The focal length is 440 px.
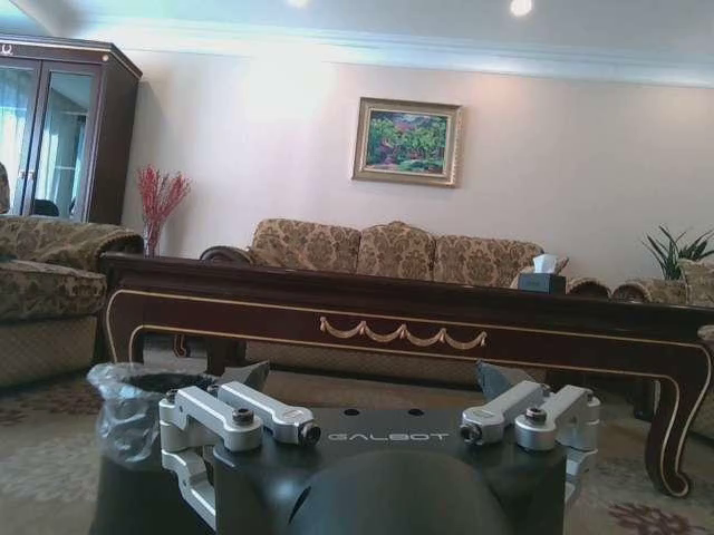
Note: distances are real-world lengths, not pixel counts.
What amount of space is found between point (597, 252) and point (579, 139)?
87.9 centimetres

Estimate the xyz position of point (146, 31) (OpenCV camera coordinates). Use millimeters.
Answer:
(-1678, -1969, 3540)

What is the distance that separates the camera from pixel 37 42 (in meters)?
3.100

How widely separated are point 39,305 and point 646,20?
12.797ft

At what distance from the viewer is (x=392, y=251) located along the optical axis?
3043 mm

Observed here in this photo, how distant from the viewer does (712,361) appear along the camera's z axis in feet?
3.817

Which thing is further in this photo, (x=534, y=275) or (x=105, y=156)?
(x=105, y=156)

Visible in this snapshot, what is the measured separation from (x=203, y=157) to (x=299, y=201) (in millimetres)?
850

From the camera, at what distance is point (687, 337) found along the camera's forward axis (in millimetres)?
1165

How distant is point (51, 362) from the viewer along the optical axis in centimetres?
162.0

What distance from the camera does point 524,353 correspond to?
1186mm

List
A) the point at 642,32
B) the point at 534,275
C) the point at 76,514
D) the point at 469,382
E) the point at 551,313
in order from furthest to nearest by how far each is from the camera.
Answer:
1. the point at 642,32
2. the point at 469,382
3. the point at 534,275
4. the point at 551,313
5. the point at 76,514

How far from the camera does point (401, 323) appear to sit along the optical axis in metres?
1.196

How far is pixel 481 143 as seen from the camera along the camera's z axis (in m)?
3.358

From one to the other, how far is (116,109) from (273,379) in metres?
2.481

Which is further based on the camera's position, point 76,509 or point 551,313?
point 551,313

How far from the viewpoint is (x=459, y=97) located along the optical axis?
339.6 cm

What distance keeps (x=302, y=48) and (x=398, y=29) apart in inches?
30.36

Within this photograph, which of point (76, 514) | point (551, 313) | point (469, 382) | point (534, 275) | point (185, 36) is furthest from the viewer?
point (185, 36)

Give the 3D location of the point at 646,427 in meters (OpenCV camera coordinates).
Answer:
(1.267, 0.672, 1.855)

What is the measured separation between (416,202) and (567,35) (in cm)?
165.5

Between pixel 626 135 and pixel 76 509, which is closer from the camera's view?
pixel 76 509

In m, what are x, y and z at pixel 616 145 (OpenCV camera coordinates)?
(2.026, -0.966, 3.306)
